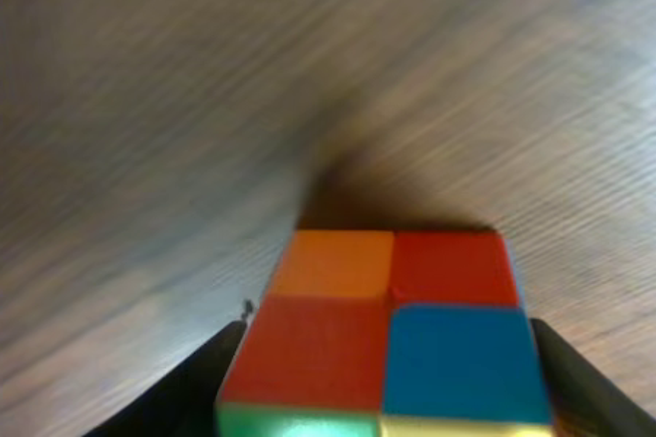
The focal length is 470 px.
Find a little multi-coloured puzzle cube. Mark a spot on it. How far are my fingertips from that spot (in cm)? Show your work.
Where the fingertips would meet: pixel (370, 346), depth ~ 9.5 cm
Little multi-coloured puzzle cube: pixel (387, 351), depth ~ 7.3 cm
Ahead = object depth - fingertip depth = 7.3 - 9.5 = -2.2 cm
Right of the fingertips ~ 0.3 cm
Down from the fingertips ~ -0.7 cm
Straight-line distance = sqrt(ahead**2 + right**2 + down**2) = sqrt((-2.2)**2 + 0.3**2 + (-0.7)**2) = 2.3 cm
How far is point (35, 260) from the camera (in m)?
0.13
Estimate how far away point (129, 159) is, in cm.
11.2
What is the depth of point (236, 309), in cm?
12.8
